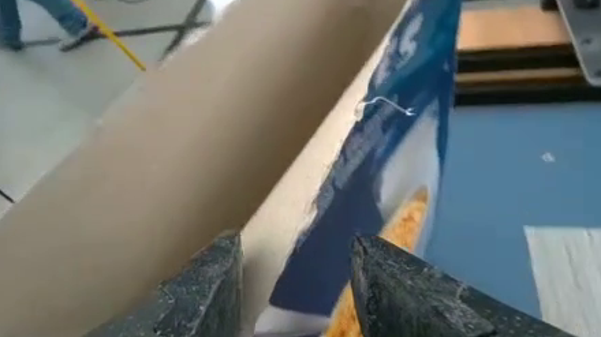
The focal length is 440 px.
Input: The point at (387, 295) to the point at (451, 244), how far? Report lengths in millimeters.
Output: Roughly 294 mm.
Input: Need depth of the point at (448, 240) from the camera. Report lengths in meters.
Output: Around 0.360 m.
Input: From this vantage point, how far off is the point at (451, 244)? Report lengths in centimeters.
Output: Maybe 35.7 cm.
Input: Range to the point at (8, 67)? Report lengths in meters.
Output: It's 2.601 m away.
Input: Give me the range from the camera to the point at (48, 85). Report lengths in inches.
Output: It's roughly 93.0 in from the lens.
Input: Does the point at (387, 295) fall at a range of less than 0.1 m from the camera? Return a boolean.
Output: True
